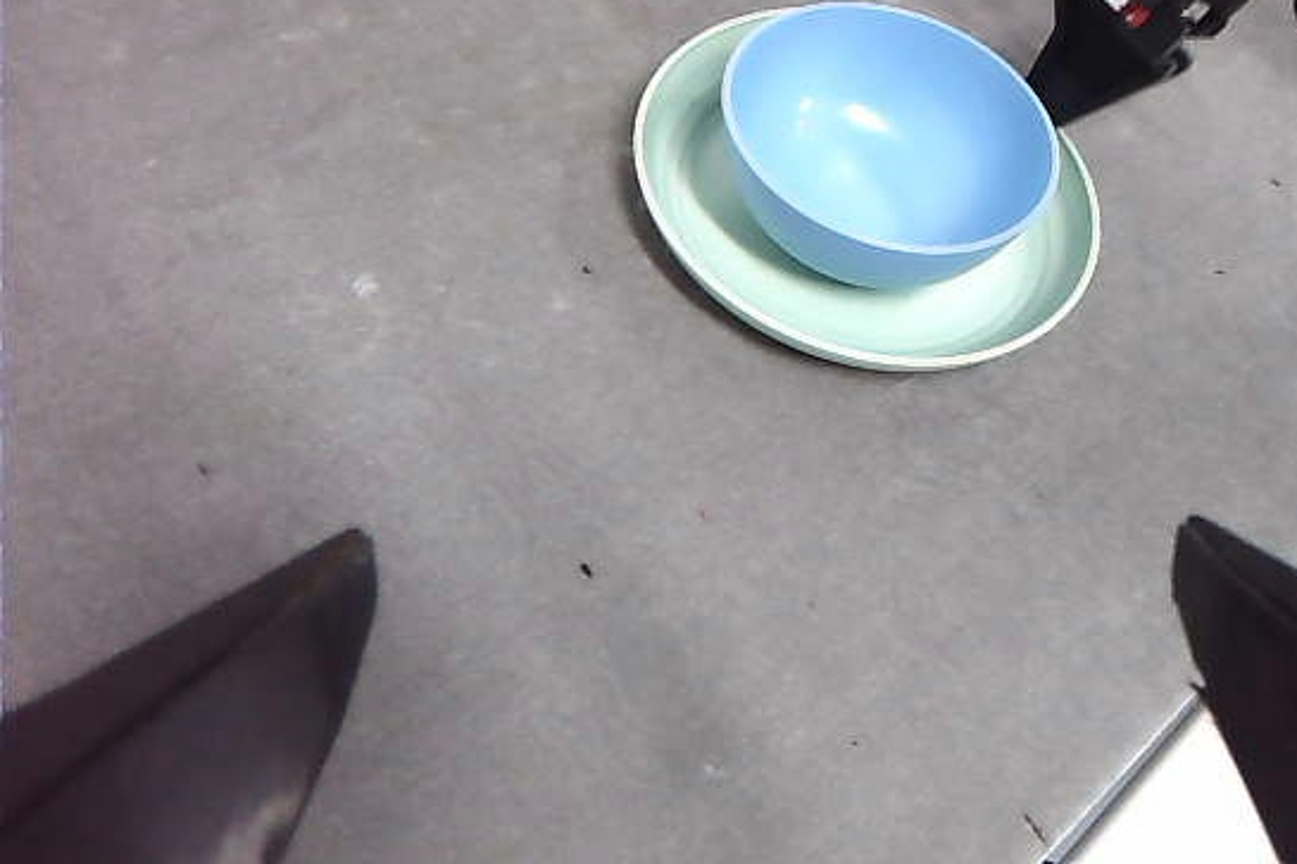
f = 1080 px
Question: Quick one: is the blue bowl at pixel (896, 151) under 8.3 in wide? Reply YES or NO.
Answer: YES

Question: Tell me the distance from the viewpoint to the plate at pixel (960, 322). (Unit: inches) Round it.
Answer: Looks like 17 in.

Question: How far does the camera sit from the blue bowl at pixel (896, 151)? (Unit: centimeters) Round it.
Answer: Estimated at 48 cm.

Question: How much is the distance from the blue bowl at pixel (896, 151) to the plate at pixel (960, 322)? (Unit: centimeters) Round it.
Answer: The distance is about 9 cm.

